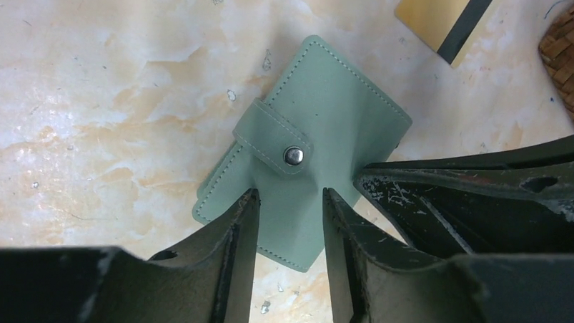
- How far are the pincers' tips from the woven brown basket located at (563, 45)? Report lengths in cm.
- 18.9 cm
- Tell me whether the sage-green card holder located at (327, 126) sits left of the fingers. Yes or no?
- No
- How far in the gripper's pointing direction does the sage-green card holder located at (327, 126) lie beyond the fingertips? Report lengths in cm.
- 2.8 cm
